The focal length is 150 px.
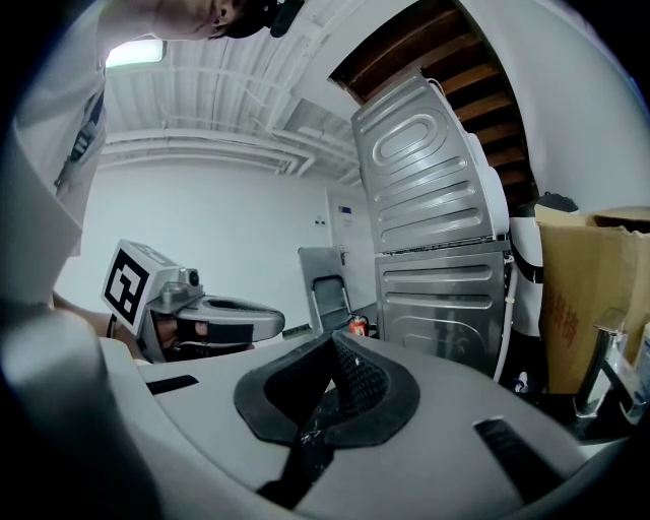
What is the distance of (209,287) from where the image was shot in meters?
1.333

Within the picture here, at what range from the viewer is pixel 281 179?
194.7 cm

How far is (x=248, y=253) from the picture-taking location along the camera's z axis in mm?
1614

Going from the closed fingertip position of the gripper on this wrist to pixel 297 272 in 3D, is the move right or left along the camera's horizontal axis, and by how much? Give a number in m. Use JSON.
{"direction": "left", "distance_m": 0.425}

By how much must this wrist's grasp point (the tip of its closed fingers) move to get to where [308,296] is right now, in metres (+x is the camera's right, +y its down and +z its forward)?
(-0.251, 0.384, 1.611)

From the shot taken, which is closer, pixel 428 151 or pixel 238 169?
pixel 428 151

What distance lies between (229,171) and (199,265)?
3.893 feet

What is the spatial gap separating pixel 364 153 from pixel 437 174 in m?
0.387

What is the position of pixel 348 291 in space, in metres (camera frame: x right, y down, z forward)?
(0.285, 0.536, 2.371)

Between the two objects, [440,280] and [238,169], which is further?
[238,169]

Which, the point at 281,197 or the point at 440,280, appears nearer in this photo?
the point at 440,280

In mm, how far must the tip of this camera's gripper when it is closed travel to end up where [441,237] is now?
524

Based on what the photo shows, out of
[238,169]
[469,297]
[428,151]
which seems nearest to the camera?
[469,297]

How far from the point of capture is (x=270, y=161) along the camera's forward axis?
5.870ft

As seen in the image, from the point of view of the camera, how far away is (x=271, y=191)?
185.2 centimetres

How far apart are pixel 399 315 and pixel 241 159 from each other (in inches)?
85.79

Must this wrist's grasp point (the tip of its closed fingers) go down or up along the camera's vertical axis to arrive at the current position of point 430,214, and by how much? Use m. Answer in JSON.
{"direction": "up", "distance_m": 0.204}

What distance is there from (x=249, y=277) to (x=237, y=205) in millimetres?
859

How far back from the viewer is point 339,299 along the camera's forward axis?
198.0 cm

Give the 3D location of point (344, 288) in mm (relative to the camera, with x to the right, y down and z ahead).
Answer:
(191, 421, 2051)

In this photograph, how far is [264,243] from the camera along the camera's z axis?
1.738 meters

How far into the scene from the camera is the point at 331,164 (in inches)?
88.86

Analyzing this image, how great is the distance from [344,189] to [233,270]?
7.228 ft

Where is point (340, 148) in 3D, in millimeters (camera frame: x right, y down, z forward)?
(129, -1418, 1739)

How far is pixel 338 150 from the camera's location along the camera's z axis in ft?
5.714

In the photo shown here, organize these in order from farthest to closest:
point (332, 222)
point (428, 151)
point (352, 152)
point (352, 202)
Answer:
point (352, 202) → point (332, 222) → point (352, 152) → point (428, 151)

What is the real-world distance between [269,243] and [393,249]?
1.548 metres
